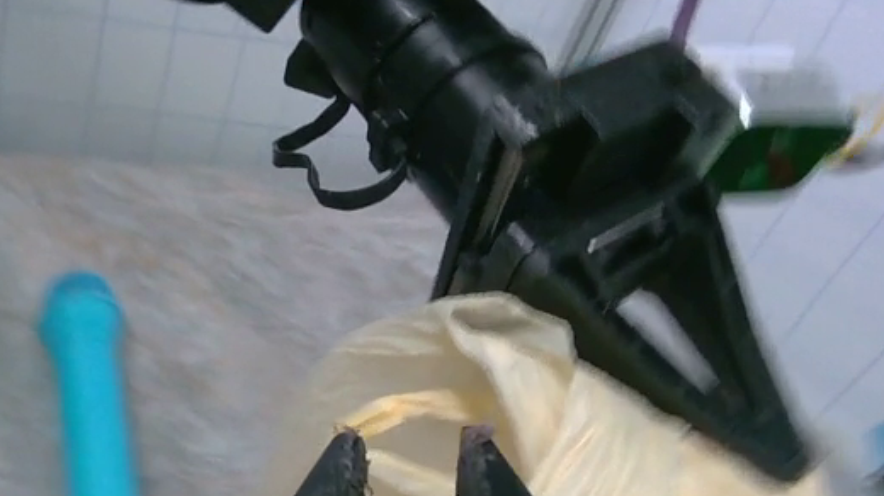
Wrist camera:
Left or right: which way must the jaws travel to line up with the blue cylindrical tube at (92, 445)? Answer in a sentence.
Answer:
With respect to the fingers, the blue cylindrical tube at (92, 445) is located on the left.
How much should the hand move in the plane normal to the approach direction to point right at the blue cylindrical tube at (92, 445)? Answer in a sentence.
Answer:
The sideways and vertical offset from the gripper's axis to the blue cylindrical tube at (92, 445) is 15.5 cm left and 17.0 cm down.
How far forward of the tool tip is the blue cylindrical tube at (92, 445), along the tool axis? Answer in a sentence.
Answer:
The gripper's remaining advance to be level with the blue cylindrical tube at (92, 445) is 17.4 cm.
